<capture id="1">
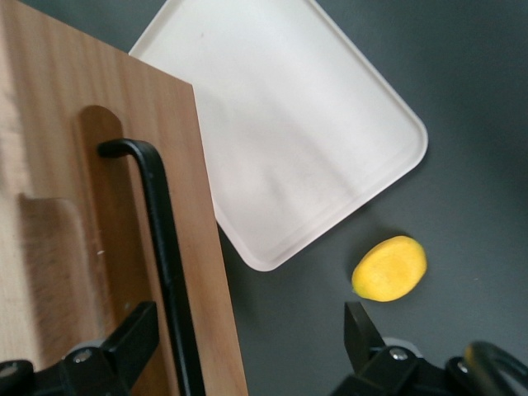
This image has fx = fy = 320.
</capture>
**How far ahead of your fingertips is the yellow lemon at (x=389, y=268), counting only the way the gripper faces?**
16.8 cm.

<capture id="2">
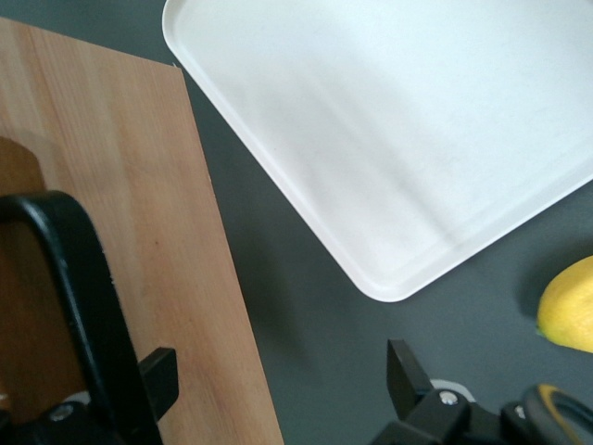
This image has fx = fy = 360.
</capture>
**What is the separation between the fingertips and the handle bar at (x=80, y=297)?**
8.7 cm.

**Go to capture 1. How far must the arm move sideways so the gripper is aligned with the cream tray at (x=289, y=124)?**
3.6 cm to the right.

